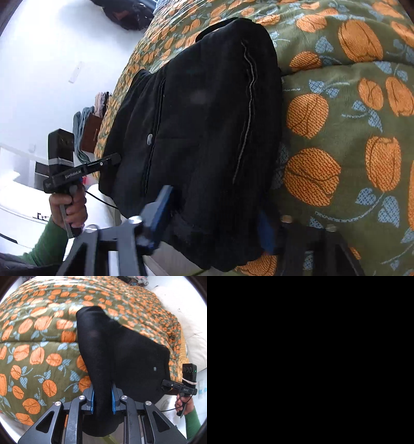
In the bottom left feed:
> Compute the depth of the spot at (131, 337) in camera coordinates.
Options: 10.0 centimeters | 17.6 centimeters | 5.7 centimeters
17.6 centimeters
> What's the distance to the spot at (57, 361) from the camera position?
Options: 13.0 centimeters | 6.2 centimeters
13.0 centimeters
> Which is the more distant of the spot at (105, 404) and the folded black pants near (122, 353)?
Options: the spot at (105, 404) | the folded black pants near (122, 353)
the folded black pants near (122, 353)
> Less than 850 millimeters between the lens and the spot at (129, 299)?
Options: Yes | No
Yes
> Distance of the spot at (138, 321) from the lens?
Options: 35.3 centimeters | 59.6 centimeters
35.3 centimeters
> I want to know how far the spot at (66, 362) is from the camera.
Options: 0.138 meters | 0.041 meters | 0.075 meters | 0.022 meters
0.138 meters
